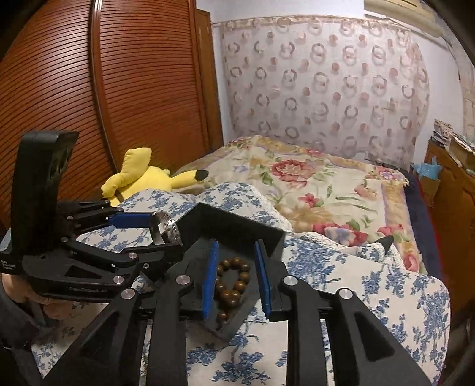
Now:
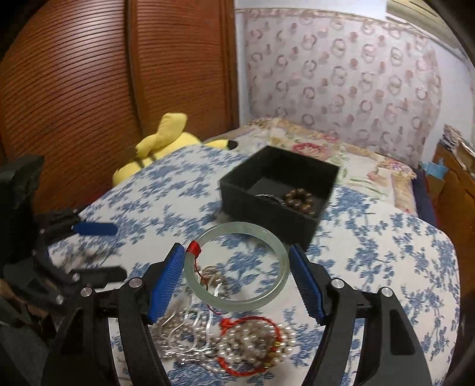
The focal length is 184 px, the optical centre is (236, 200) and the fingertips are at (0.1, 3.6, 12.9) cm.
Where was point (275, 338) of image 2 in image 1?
out of view
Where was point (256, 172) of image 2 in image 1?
[195, 230]
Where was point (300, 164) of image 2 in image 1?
[234, 226]
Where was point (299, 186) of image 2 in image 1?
[240, 249]
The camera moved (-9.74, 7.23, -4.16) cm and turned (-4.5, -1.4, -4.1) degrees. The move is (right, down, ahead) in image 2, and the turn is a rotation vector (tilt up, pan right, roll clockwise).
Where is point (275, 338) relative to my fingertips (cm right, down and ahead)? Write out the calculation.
In image 1: out of view, so can't triangulate
Depth ≈ 11.7 cm
Right of the camera ≈ 3.3 cm
Down from the camera ≈ 11.4 cm
From the fingertips = (right, down, depth) - fingertips = (3.3, 11.4, 11.7) - (0.1, 3.6, 12.9) = (3.2, 7.8, -1.2) cm
Would the fingertips close on that exact spot? no
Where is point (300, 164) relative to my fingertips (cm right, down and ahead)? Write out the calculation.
In image 1: (234, 226)
Lens distortion: small
Without the rotation = (234, 226) rotated by (4.5, 1.4, 4.1) degrees = (237, 211)
Parallax in x = 237 - 300 = -63 px
Pixels from centre = 237 - 236 = 1 px
Depth = (focal length · move right - pixels from centre · move ahead) / parallax = (184 · (-9.74) - 1 · (-4.16)) / (-63) = (-1792.16 - (-4.16)) / (-63) = -1788 / (-63) = 28.4 cm
Right of the camera ≈ 10.5 cm
Down from the camera ≈ -5.9 cm
From the fingertips = (right, down, depth) - fingertips = (10.5, -5.9, 28.4) - (0.1, 3.6, 12.9) = (10.4, -9.5, 15.5) cm
Would the fingertips close on that exact spot? no
